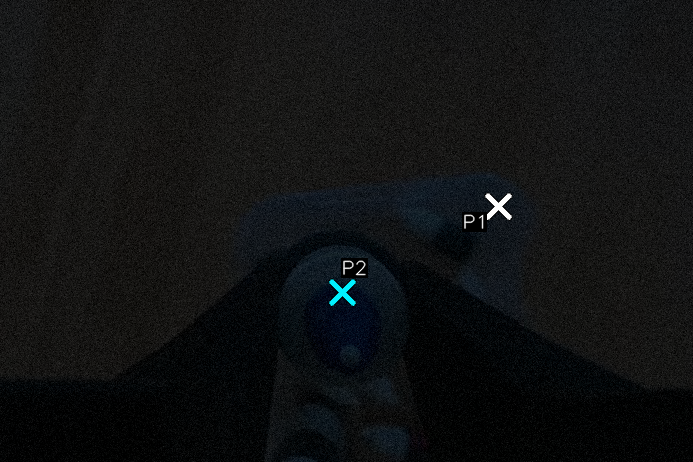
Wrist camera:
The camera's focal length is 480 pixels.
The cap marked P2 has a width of 1.5 cm.
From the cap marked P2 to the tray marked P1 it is 24.0 cm.
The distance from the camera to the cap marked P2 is 8.9 cm.
